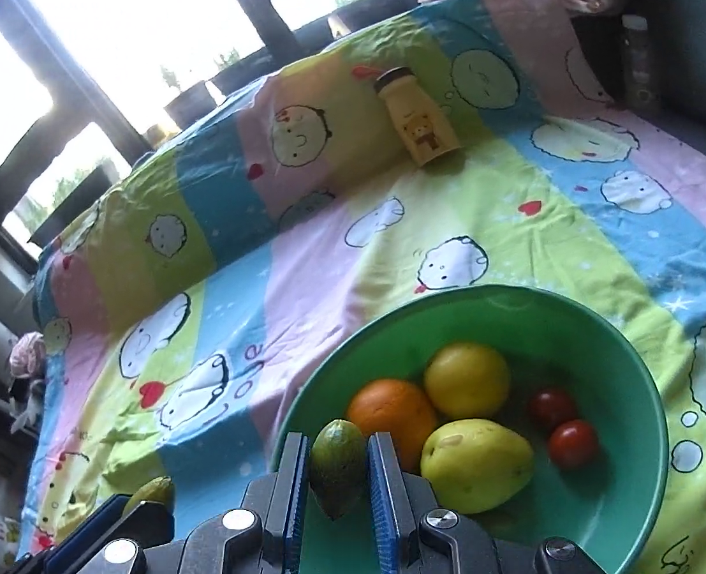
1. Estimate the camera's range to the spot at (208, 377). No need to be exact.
Roughly 40 centimeters.
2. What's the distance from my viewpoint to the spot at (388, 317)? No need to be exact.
It's 25 centimeters away.
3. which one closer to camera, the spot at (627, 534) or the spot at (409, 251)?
The spot at (627, 534) is the nearer one.
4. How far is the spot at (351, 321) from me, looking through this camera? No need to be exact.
Its depth is about 35 centimeters.
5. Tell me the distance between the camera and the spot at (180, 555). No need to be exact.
6 centimeters from the camera.
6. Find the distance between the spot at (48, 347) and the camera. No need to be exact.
Roughly 62 centimeters from the viewpoint.
